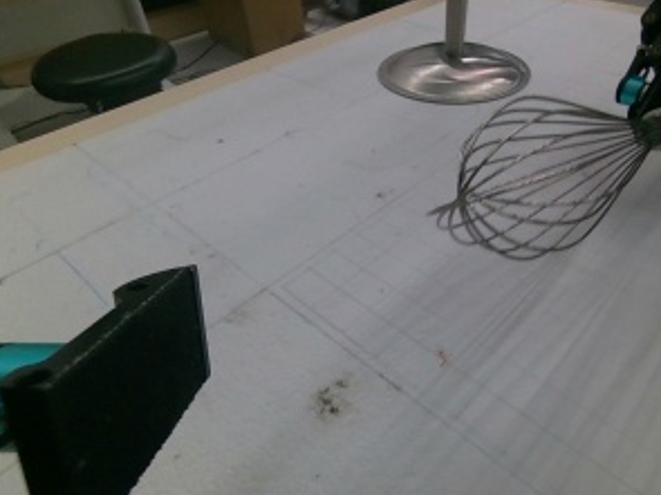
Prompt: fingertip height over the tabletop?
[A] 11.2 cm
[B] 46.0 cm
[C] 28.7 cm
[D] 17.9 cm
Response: A

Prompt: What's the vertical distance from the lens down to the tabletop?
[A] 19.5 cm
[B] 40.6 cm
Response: A

